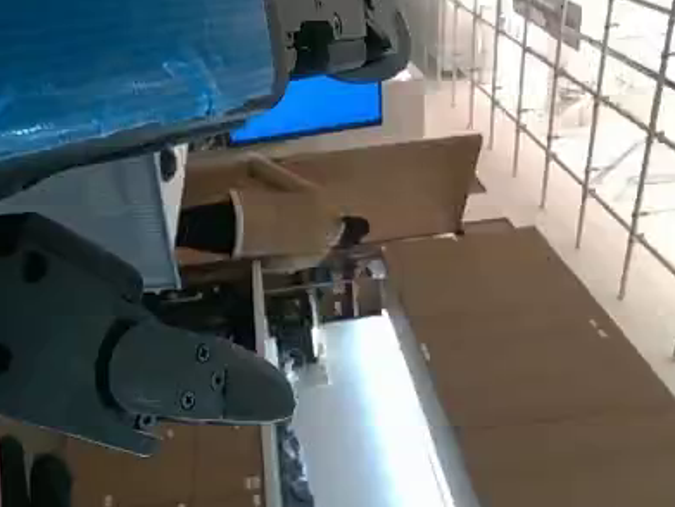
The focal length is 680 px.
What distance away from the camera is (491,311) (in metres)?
3.01

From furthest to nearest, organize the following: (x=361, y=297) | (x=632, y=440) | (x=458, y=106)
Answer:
(x=458, y=106) → (x=361, y=297) → (x=632, y=440)

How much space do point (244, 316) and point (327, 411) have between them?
57.4 centimetres

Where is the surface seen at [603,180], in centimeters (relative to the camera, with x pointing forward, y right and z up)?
(396.2, 151.4, 41.9)

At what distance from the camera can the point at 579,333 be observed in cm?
287.4

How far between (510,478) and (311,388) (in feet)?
3.13

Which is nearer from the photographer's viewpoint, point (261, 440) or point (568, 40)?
point (261, 440)

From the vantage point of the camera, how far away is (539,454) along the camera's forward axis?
2352 mm

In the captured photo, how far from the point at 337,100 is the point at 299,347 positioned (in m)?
1.77

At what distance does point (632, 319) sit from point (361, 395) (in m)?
1.43

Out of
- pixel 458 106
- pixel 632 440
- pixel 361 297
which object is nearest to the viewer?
pixel 632 440

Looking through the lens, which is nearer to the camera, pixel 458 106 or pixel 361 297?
pixel 361 297

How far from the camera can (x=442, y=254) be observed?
3.39m

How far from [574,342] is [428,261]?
2.635 feet

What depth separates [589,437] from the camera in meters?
2.41

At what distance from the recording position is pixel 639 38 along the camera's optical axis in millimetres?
3607

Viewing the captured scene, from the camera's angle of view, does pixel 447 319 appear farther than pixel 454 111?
No

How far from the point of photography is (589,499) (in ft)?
7.21

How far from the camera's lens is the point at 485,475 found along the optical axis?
229.0 cm

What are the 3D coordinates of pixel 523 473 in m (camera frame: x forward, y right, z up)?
(2.286, 0.621, -0.736)

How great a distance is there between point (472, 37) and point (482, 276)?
2443mm

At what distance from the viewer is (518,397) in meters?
2.58

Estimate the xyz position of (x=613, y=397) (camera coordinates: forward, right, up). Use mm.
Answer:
(2571, 1027, -538)
